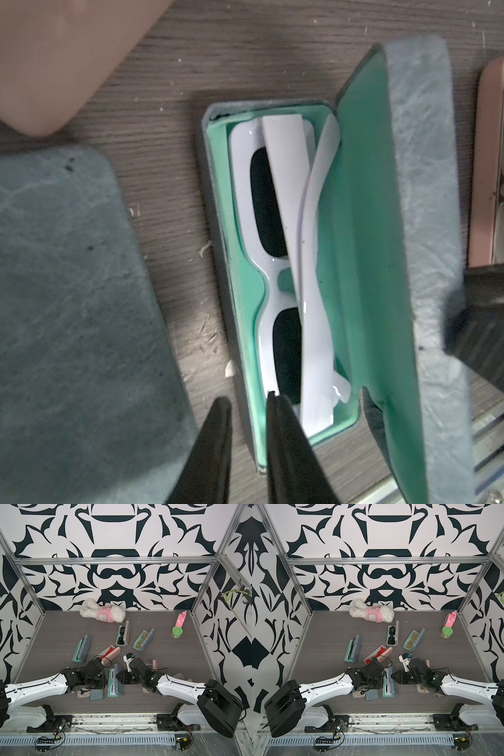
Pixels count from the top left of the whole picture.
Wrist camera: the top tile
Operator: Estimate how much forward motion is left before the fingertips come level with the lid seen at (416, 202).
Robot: About 2.1 centimeters.
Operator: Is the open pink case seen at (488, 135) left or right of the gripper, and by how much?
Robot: Right: 17.0 centimeters.
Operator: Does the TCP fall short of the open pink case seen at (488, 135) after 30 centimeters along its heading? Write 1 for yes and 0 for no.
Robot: 0
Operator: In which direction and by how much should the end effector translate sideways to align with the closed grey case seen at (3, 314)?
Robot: Left: 6.4 centimeters.
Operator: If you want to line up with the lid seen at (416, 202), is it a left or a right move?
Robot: Right.
